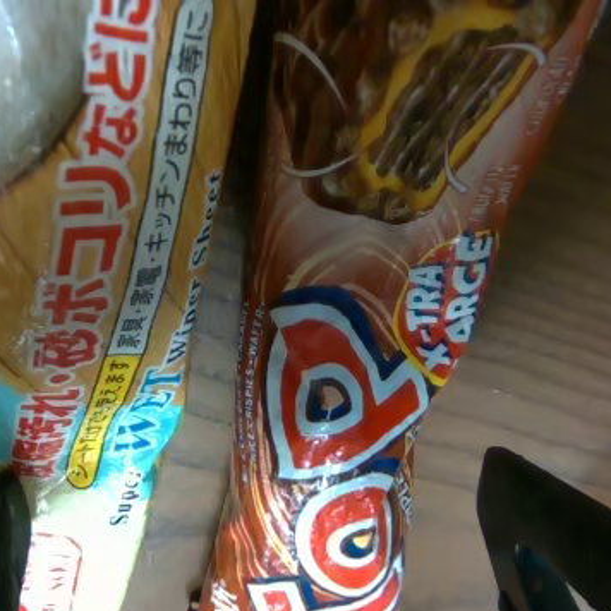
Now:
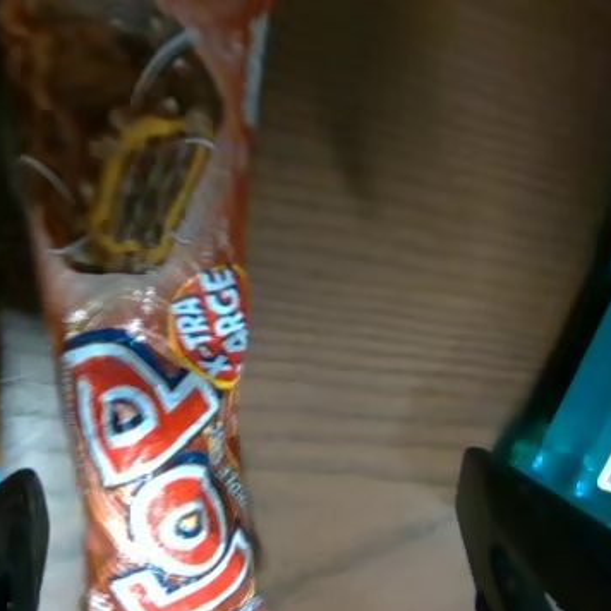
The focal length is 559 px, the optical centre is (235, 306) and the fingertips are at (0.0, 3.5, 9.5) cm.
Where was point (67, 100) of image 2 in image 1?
out of view
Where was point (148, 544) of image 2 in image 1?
[306, 555]
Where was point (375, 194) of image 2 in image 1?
out of view
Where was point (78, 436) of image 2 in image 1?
[257, 411]
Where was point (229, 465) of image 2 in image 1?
[403, 474]
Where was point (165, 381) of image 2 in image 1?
[378, 366]
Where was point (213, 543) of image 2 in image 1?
[377, 567]
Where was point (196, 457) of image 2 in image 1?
[390, 464]
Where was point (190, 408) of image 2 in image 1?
[399, 404]
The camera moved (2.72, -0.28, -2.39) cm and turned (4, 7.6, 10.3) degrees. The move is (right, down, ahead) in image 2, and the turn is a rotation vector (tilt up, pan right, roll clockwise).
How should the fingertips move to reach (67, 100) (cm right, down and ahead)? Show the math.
Match in image 1: out of view, so can't triangulate
Estimated depth ≈ 9.0 cm
Right of the camera = (x − centre x) × depth ÷ focal length = (67 − 235) × 9.0 ÷ 559 = -2.7 cm
Down from the camera = (y − centre y) × depth ÷ focal length = (100 − 306) × 9.0 ÷ 559 = -3.3 cm
From the fingertips = (right, down, depth) − fingertips = (-2.7, -3.3, 9.0) − (0.0, 3.5, 9.5) = (-2.7, -6.8, -0.5) cm
Between the fingers? no
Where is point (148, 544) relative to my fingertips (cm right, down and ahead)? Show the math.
Match in image 1: (306, 555)
Lens distortion: small
Corrected for the turn = (306, 555) rotated by (-4, -7.6, -10.3) degrees = (281, 589)
Disparity in x = 281 − 148 = 133 px
Pixels from centre = 281 − 235 = 46 px
Depth = (focal length × move right − pixels from centre × move ahead) ÷ disparity = (559 × 2.72 − 46 × (-2.39)) ÷ 133 = (1520.48 − (-109.94)) ÷ 133 = 1630.42 ÷ 133 = 12.3 cm
Right of the camera = (x − centre x) × depth ÷ focal length = (148 − 235) × 12.3 ÷ 559 = -1.9 cm
Down from the camera = (y − centre y) × depth ÷ focal length = (544 − 306) × 12.3 ÷ 559 = 5.2 cm
From the fingertips = (right, down, depth) − fingertips = (-1.9, 5.2, 12.3) − (0.0, 3.5, 9.5) = (-1.9, 1.7, 2.8) cm
Between the fingers? no
